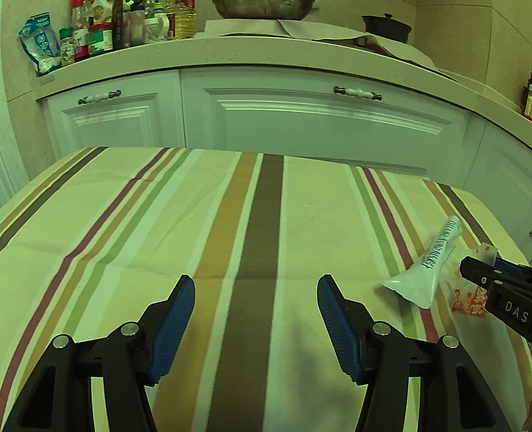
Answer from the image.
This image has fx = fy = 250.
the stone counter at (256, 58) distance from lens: 434 mm.
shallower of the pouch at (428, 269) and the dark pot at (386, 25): The pouch.
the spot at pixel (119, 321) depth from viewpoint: 142 mm.
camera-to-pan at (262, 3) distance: 496 mm.
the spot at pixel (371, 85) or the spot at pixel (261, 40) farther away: The spot at pixel (371, 85).
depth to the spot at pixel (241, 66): 453 mm.
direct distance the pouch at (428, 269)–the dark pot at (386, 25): 844 mm.
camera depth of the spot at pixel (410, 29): 587 mm.
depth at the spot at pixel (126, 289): 164 mm.
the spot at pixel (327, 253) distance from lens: 209 mm.
